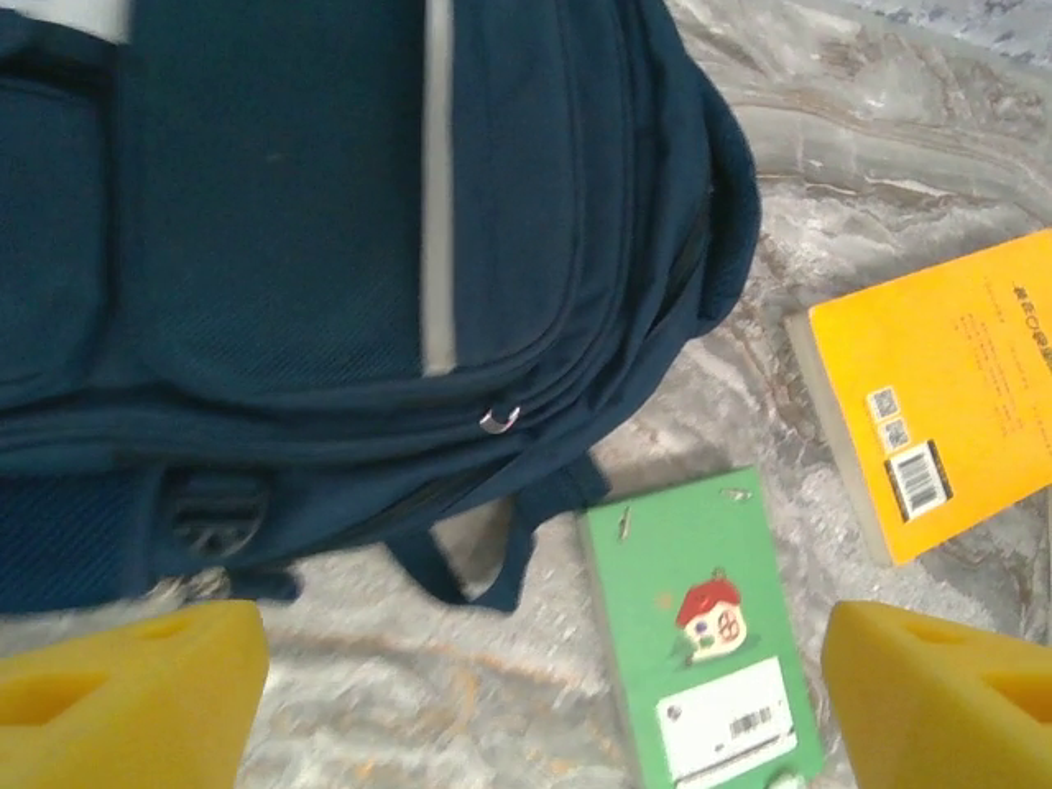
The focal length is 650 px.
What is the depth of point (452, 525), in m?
0.28
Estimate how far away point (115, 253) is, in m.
0.21
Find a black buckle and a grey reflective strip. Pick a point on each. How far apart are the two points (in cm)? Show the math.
Black buckle: at (217, 508), depth ≈ 22.4 cm
Grey reflective strip: at (436, 245), depth ≈ 22.7 cm
Offset across the image ≈ 11.9 cm
Depth offset = 22.7 - 22.4 = 0.3 cm
Straight-line distance = √(offset across the image² + depth offset²) = √(11.9² + 0.3²) = 11.9 cm
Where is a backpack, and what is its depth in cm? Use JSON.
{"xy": [349, 263], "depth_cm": 22.4}
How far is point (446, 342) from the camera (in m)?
0.23
